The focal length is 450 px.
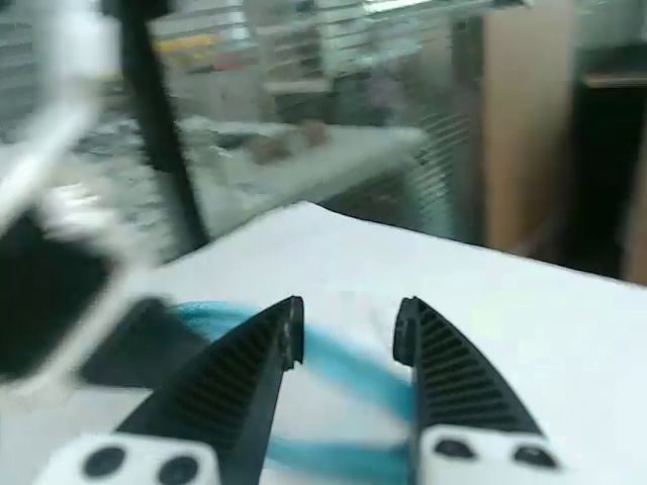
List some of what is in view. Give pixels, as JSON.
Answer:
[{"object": "teal zipper", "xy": [344, 369]}]

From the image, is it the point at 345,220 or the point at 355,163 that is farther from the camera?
the point at 355,163

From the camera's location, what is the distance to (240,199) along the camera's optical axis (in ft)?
2.564

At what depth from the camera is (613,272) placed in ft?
5.343

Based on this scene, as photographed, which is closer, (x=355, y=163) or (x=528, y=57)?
(x=355, y=163)

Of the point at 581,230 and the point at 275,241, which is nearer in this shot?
the point at 275,241

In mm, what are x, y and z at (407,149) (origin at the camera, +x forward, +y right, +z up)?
(1069, 175, 220)

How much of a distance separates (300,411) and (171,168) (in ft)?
1.503

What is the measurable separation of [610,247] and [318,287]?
1639 mm

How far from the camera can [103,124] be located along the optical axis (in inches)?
24.84

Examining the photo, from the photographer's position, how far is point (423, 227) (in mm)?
1181

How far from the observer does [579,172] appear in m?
1.715

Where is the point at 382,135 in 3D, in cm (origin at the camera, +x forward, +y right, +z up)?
(100.0, 10.9, 23.5)

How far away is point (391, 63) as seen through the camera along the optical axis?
0.955 metres

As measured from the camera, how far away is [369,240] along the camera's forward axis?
58.2 cm

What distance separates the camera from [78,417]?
403 millimetres

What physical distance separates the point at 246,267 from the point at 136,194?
9.15 inches

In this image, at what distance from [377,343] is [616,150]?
177.3 cm
